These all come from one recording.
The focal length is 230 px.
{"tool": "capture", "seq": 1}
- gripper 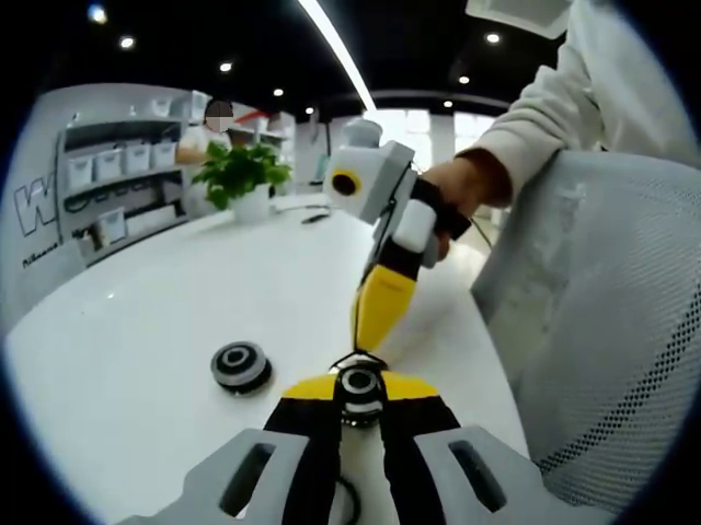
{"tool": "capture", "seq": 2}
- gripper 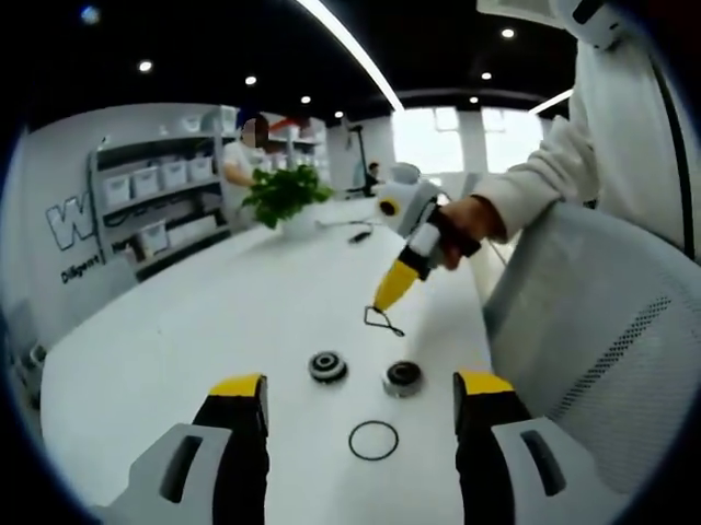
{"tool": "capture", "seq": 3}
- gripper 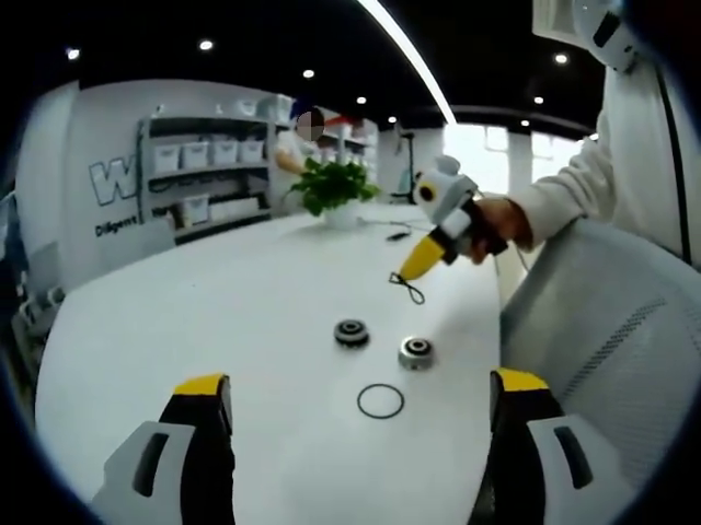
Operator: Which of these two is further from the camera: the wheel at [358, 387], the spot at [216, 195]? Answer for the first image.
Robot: the spot at [216, 195]
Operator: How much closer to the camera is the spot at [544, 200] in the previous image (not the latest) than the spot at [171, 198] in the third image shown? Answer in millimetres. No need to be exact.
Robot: 1623 mm
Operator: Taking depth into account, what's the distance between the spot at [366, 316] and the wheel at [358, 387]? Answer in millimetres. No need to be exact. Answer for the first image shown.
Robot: 42 mm
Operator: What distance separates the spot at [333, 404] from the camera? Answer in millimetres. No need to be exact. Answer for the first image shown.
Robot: 79 mm
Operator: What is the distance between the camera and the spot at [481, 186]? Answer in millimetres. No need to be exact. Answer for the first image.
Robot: 210 mm
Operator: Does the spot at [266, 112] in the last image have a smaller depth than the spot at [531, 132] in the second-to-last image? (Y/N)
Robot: Y
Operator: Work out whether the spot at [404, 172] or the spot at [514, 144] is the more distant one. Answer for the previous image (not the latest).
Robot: the spot at [514, 144]
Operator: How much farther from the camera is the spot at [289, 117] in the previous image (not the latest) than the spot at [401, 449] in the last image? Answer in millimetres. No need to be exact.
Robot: 3496 mm
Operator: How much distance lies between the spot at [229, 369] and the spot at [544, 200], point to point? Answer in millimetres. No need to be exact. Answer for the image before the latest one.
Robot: 489 mm
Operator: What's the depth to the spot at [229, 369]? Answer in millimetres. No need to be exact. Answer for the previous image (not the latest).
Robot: 261 mm
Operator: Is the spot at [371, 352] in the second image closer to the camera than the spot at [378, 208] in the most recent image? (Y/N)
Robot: Y
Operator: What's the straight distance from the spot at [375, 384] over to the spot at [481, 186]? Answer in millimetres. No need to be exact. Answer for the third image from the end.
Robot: 214 mm
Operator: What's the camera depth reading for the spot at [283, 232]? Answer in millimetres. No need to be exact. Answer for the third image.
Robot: 967 mm
